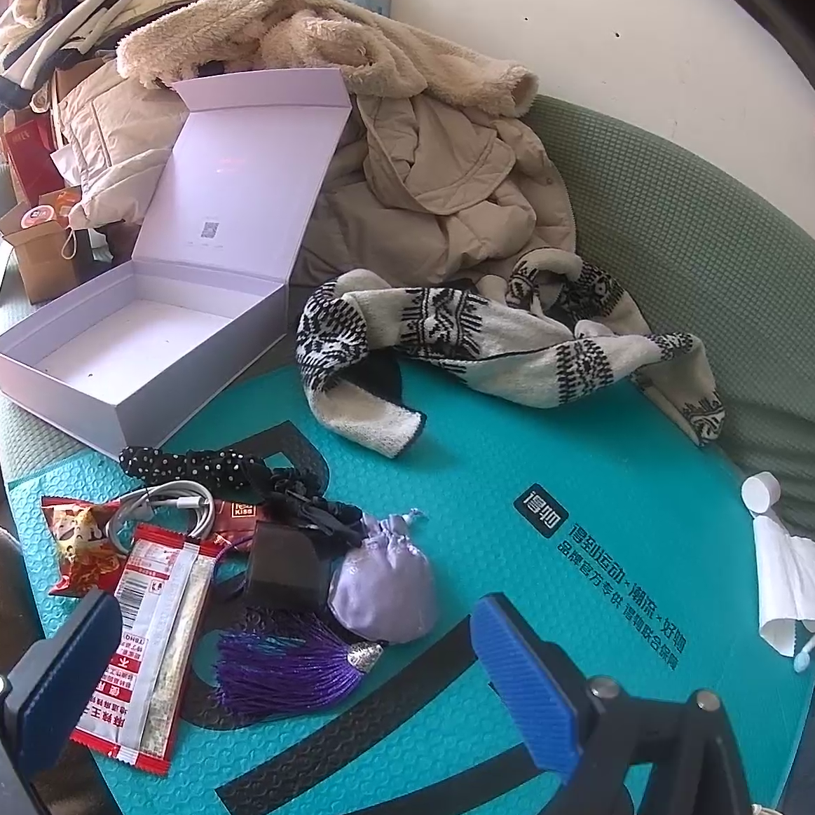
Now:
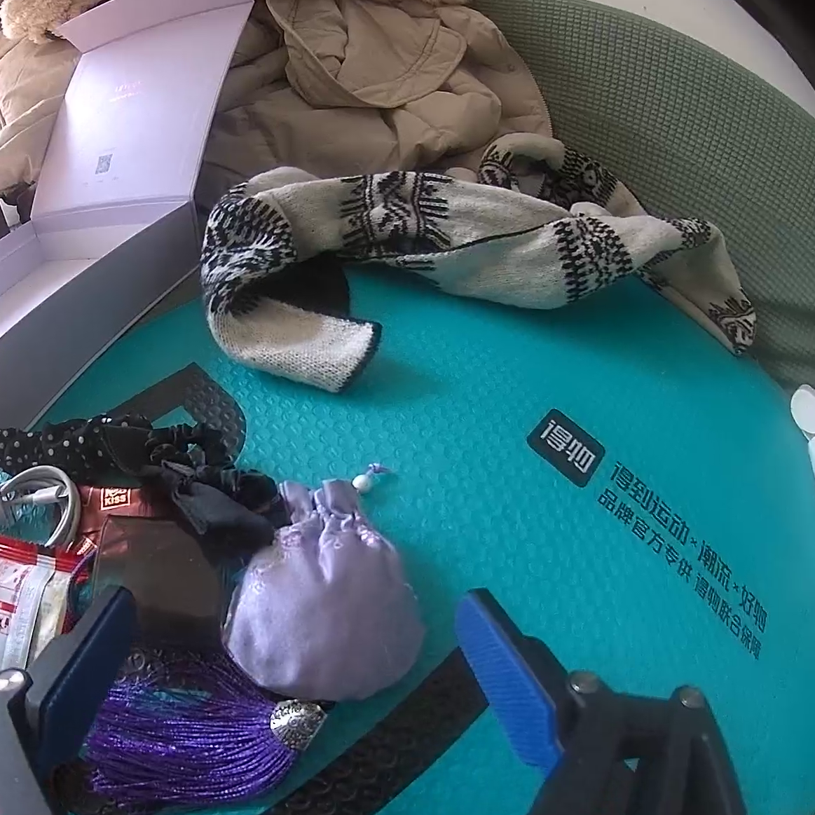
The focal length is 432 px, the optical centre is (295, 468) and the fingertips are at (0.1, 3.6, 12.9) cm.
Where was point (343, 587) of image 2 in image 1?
[400, 574]
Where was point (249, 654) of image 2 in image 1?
[345, 607]
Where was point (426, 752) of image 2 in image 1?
[436, 686]
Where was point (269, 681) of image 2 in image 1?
[354, 625]
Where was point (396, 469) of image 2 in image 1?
[427, 514]
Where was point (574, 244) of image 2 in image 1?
[569, 362]
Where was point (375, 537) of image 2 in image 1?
[416, 550]
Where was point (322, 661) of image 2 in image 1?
[386, 615]
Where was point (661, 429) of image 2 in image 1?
[615, 504]
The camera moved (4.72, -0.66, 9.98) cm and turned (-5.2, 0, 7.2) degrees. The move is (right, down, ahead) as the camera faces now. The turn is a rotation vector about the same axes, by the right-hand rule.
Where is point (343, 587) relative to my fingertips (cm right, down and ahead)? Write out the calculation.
Match in image 1: (400, 574)
Lens distortion: small
With the camera's turn undone = (400, 574) rotated by (5.2, 0, -7.2) degrees = (408, 520)
Parallax in y = 520 - 587 = -67 px
Pixels from centre = 520 - 468 = 52 px
Depth = (focal length · move down - pixels from centre · move ahead) / parallax = (432 · (-0.66) - 52 · 9.98) / (-67) = (-285.12 - 518.96) / (-67) = -804.08 / (-67) = 12.0 cm
Right of the camera = (x - centre x) · depth / focal length = (343 - 295) · 12.0 / 432 = 1.3 cm
Down from the camera = (y - centre y) · depth / focal length = (587 - 468) · 12.0 / 432 = 3.3 cm
Offset = (right, down, depth) - fingertips = (1.3, 3.3, 12.0) - (0.1, 3.6, 12.9) = (1.2, -0.3, -0.9) cm
Between the fingers? yes
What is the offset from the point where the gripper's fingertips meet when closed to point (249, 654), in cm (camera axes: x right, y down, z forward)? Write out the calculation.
Match in image 1: (345, 607)
Lens distortion: too large to triangulate
Depth by eye ≈ 12.1 cm
Right of the camera ≈ -1.4 cm
Down from the camera ≈ 5.6 cm
Offset = (right, down, depth) - fingertips = (-1.4, 5.6, 12.1) - (0.1, 3.6, 12.9) = (-1.5, 2.0, -0.8) cm
Between the fingers? maybe
